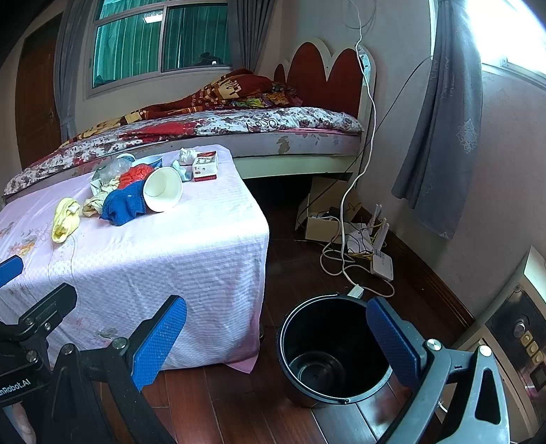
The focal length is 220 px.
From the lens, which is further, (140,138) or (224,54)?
(224,54)

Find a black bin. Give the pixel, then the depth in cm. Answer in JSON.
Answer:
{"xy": [330, 351], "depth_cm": 51.8}

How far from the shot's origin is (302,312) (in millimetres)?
415

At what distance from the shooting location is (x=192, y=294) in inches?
12.23

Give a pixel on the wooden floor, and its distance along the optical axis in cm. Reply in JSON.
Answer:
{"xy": [238, 407], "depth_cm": 39.1}

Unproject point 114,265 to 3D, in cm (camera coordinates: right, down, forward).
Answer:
(-22.1, 5.7, 23.8)

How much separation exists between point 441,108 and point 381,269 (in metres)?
0.653

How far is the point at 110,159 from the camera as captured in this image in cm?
62.7

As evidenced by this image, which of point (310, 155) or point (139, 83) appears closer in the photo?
point (310, 155)

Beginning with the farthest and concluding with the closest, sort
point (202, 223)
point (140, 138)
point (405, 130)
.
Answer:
point (405, 130)
point (140, 138)
point (202, 223)

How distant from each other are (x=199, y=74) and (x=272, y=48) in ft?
2.615

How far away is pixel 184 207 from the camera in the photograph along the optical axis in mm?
340

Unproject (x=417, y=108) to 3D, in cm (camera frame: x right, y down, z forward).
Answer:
(60.3, -49.1, 67.1)

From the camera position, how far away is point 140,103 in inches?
63.26

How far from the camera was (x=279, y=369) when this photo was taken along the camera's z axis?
0.495m

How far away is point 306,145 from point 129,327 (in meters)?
0.905

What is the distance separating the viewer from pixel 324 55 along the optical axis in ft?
3.519

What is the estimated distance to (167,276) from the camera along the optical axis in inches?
10.94

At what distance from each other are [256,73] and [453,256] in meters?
2.232
